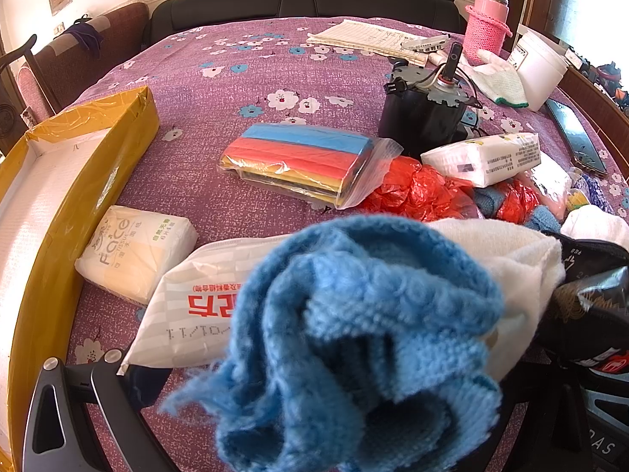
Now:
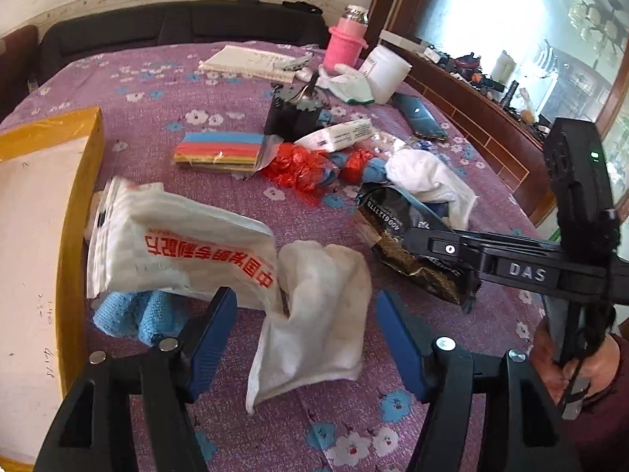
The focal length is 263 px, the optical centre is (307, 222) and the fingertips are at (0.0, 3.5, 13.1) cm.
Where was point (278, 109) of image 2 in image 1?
[398, 97]
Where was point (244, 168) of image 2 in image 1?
[321, 196]
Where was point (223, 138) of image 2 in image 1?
[300, 137]
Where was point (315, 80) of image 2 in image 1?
[456, 61]
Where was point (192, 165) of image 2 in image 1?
[242, 177]
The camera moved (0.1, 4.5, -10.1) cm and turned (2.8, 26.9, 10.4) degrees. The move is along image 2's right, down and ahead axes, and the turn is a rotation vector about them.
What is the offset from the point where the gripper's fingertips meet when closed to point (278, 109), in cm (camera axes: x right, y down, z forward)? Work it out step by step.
Same point in image 1: (398, 97)
Lens distortion: too large to triangulate
Depth by eye ≈ 26.5 cm
Right of the camera ≈ -3.1 cm
Down from the camera ≈ -12.2 cm
From the fingertips = (right, down, depth) − fingertips = (-3.1, -12.2, 26.5) − (0.0, 3.5, 13.1) = (-3.1, -15.7, 13.4) cm
Between the fingers? no
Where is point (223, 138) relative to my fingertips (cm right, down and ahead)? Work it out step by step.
Same point in image 1: (300, 137)
Lens distortion: too large to triangulate
Depth by eye ≈ 23.3 cm
Right of the camera ≈ -8.0 cm
Down from the camera ≈ -8.1 cm
From the fingertips = (right, down, depth) − fingertips = (-8.0, -8.1, 23.3) − (0.0, 3.5, 13.1) = (-8.0, -11.6, 10.2) cm
Between the fingers? no
